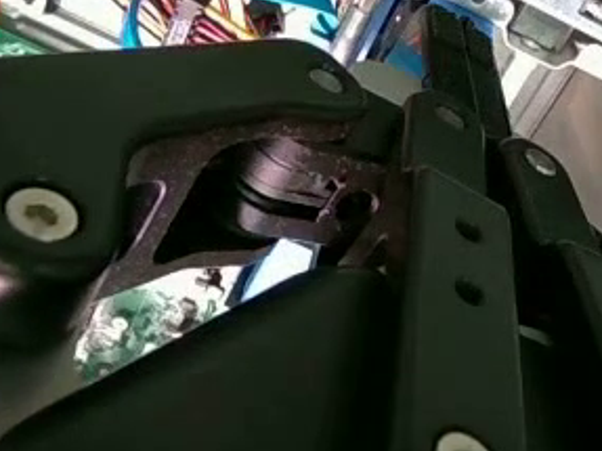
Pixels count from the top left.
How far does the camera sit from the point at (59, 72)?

~9.0cm.

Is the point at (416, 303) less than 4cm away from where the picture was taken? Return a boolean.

False

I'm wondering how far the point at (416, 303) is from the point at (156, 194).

~3.5cm.

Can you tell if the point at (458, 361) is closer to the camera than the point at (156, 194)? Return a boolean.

True

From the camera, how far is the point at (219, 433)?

~7.0cm.

